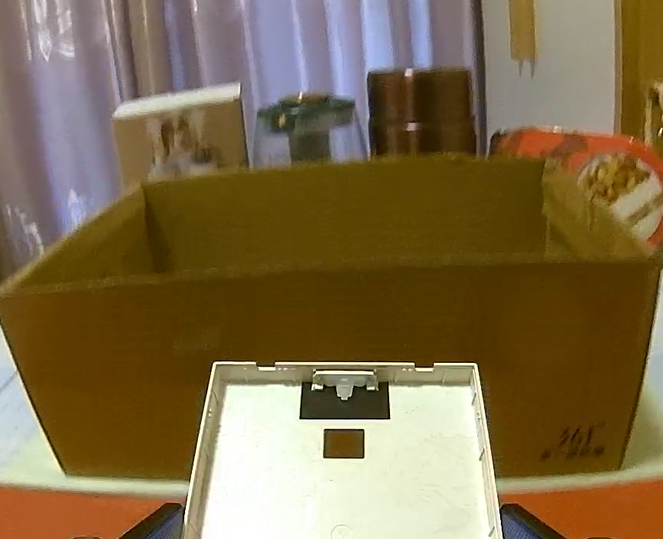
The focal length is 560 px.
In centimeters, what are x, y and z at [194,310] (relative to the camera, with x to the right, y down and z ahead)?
(-6.2, 1.7, 25.4)

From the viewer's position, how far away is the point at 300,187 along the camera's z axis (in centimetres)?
44.4

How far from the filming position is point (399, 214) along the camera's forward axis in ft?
1.46

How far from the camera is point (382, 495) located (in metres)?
0.13

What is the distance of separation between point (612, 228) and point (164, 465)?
0.28 meters

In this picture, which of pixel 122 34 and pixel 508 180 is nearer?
pixel 508 180

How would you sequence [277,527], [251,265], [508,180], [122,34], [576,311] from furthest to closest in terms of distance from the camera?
[122,34]
[251,265]
[508,180]
[576,311]
[277,527]

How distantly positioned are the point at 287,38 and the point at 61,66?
62.7 centimetres

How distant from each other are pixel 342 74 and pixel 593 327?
127.0cm

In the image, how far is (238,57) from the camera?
142.4 cm

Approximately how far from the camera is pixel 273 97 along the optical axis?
1.45 m

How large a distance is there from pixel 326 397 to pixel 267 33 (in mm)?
1402

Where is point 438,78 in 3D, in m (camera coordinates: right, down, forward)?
(0.102, -0.189, 0.532)

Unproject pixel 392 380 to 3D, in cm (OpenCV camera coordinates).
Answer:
(1.8, 3.2, 16.2)

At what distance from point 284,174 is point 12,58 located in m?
1.41

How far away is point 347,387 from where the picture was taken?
16.0 centimetres

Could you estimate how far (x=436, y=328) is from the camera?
248 mm

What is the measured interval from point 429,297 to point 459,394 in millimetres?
88

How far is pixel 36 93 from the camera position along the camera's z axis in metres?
1.43

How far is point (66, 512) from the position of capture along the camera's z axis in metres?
0.29

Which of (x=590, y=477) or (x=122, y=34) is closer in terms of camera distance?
(x=590, y=477)

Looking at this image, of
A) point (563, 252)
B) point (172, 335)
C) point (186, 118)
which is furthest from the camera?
point (186, 118)
